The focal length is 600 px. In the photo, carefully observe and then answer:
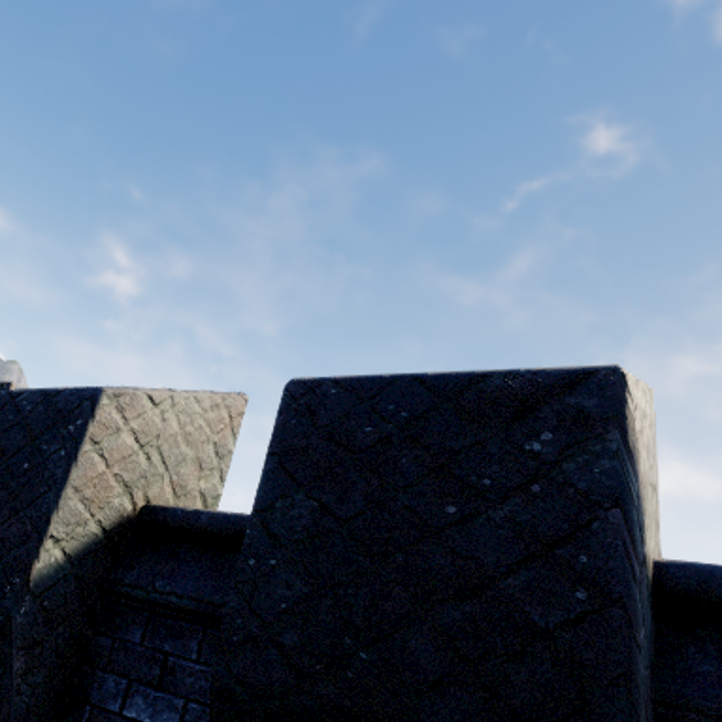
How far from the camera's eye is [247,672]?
81.1 inches

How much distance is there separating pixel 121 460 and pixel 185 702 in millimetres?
1269

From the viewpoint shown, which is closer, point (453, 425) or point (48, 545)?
point (453, 425)

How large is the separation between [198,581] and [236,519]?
0.34 m

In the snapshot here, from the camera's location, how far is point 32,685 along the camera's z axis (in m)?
2.75

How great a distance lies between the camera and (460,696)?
1.76 m

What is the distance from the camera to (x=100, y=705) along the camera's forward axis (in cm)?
285

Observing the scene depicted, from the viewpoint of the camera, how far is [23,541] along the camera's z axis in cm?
286

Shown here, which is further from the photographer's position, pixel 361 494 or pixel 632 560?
pixel 361 494

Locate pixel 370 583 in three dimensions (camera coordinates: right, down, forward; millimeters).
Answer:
(24, 750, 2030)

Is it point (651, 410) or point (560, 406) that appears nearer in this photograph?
point (560, 406)

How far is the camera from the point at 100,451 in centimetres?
316

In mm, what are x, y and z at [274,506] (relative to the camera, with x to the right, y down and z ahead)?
(-344, 577, 2337)

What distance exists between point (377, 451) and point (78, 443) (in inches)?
68.8

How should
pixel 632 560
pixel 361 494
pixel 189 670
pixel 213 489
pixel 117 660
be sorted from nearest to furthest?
pixel 632 560 → pixel 361 494 → pixel 189 670 → pixel 117 660 → pixel 213 489

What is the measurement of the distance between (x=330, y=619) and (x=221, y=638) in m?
0.45

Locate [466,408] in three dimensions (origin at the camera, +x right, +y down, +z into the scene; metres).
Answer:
(0.37, 0.18, 2.19)

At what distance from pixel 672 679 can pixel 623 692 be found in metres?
0.48

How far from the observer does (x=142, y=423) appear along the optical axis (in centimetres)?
343

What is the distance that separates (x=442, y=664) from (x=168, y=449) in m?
2.30

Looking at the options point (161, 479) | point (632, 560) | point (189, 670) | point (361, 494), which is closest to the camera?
point (632, 560)

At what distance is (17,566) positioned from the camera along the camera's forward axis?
9.17ft

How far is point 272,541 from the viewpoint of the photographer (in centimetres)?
226
